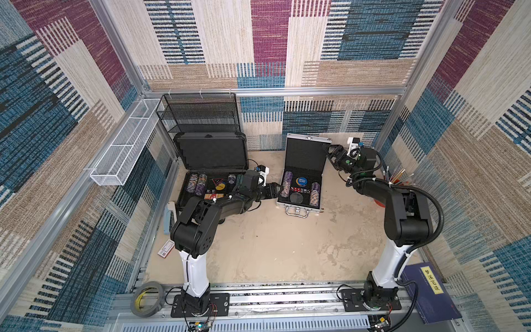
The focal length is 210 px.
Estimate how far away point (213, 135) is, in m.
0.926
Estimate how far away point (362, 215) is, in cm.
97.0
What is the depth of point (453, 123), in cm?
73.6
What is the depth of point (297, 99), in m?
1.021
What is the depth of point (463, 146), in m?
0.704
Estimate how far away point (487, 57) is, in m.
0.621
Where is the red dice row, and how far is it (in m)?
(293, 188), 1.041 m
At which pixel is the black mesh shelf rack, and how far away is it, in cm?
(187, 112), 105.5 cm
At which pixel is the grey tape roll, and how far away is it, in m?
(158, 286), 0.771 m
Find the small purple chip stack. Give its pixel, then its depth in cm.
(231, 179), 105.8 cm
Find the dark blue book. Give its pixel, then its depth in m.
(435, 302), 0.741 m
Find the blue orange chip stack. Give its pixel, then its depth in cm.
(190, 188), 102.2 cm
